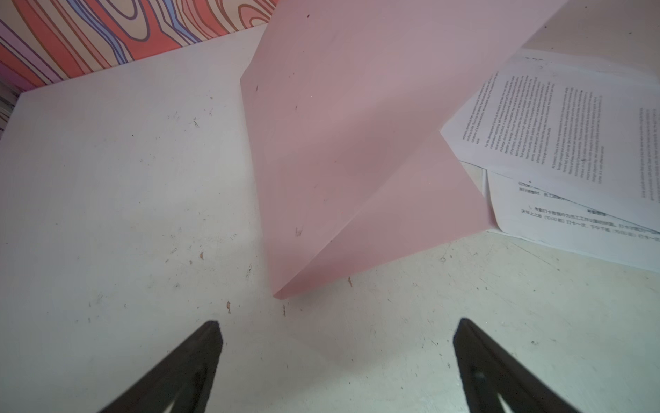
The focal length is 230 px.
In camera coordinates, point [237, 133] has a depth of 13.2 inches.
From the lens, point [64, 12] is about 15.7 inches away.
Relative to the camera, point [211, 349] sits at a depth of 3.6 inches.
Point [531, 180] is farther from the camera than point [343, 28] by 3.6 inches.
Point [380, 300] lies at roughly 8.7 inches from the camera.
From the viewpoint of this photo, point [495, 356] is 2.9 inches away.
